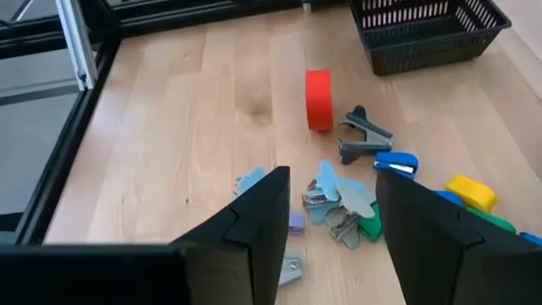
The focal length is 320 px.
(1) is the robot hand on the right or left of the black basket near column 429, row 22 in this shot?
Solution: left
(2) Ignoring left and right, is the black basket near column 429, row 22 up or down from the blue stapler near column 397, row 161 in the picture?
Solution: up
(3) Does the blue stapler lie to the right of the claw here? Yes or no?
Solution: yes
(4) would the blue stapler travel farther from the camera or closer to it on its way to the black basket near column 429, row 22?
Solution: farther
